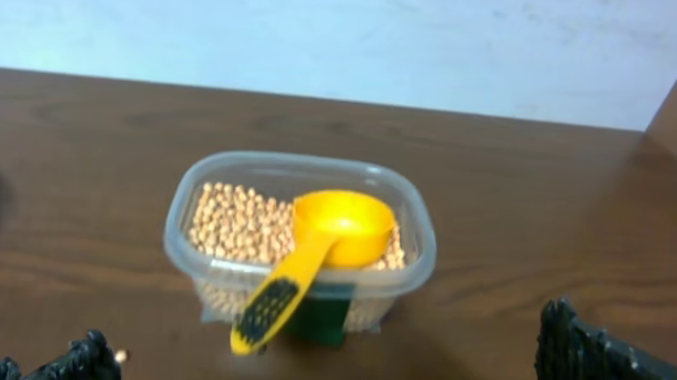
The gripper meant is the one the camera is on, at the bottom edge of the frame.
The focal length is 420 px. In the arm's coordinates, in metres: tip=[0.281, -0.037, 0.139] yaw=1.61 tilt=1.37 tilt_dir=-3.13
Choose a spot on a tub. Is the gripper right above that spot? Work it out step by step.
Tub: at (193, 273)
Where the gripper would land: below the image
Gap right in the image ~ -0.052 m
Gap up in the image ~ 0.103 m
Image right, in the arm's axes = (cos(yaw), sin(yaw)) = (cos(1.61), sin(1.61)) = (-0.039, 0.999)
Image up, in the arm's axes = (-sin(yaw), cos(yaw)) = (-0.999, -0.039)
Move = gap right * image right + gap up * image up = -0.052 * (-0.039, 0.999) + 0.103 * (-0.999, -0.039) = (-0.101, -0.056) m
Target = tip + move = (0.281, -0.037) + (-0.101, -0.056) = (0.180, -0.093) m
Distance to move = sqrt((-0.101)**2 + (-0.056)**2) = 0.115 m
Lined up (within 0.02 m)? 0.115 >= 0.02, so no
